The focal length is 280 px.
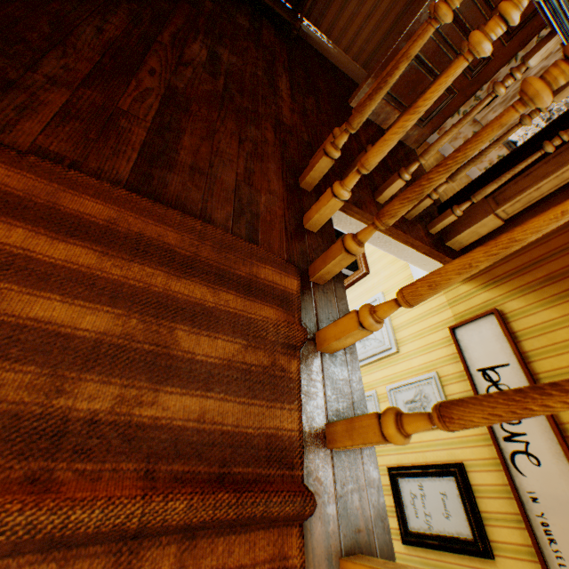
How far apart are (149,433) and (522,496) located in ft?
8.24

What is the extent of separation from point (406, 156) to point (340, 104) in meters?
1.06

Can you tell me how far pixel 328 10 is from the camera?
3348 millimetres

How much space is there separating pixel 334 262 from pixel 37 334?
3.23 feet

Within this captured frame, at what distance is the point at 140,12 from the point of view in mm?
1697

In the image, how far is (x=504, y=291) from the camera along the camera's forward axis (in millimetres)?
2355

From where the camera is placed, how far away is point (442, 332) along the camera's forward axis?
270 cm

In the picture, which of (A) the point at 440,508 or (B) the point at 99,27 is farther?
(A) the point at 440,508

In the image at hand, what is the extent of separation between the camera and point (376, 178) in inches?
98.6

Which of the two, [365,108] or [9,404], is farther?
[365,108]

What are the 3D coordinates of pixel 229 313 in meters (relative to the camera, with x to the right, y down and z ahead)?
(-0.18, 0.10, 0.95)

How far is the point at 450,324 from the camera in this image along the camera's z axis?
2.66 m

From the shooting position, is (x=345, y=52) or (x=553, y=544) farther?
(x=345, y=52)

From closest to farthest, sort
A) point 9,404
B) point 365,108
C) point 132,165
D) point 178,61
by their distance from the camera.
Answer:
point 9,404 < point 132,165 < point 365,108 < point 178,61

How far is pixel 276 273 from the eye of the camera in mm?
1188

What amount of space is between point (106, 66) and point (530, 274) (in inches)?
119

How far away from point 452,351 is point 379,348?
0.81m

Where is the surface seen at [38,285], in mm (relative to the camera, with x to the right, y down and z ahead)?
(-601, 3, 696)

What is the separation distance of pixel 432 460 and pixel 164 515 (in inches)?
104

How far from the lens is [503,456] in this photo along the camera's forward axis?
2.04m

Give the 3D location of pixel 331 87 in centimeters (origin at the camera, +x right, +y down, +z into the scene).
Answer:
(52, -219, 316)

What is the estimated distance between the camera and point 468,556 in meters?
2.08

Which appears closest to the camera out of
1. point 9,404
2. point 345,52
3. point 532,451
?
point 9,404
